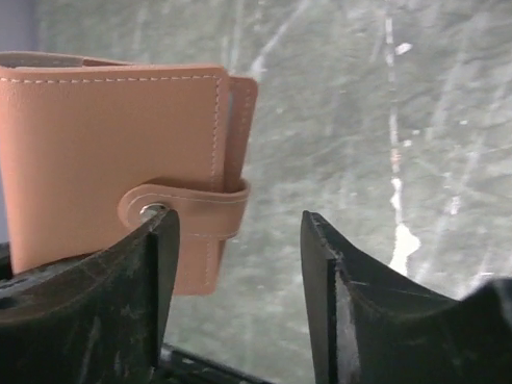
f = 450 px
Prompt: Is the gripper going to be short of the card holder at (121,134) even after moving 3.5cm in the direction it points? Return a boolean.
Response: false

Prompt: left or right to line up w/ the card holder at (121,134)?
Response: left

